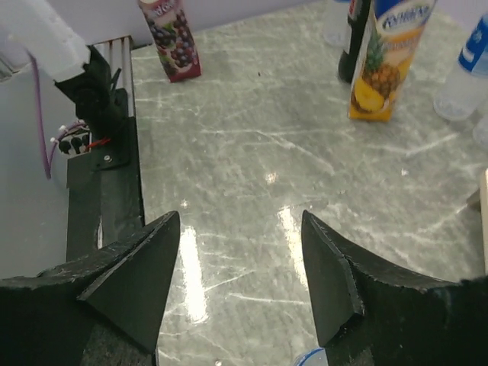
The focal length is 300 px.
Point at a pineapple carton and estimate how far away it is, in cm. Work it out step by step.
Pixel: (385, 61)
Opposite edges: (361, 46), (409, 65)
Apparent size = sqrt((409 - 361)^2 + (65 - 46)^2) = 52 px
Actual size: about 7.4 cm
Depth = focal length * actual size / apparent size = 300 * 7.4 / 52 = 42.7 cm
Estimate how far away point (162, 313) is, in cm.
12.2
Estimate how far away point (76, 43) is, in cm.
43.6
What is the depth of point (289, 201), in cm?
46.6
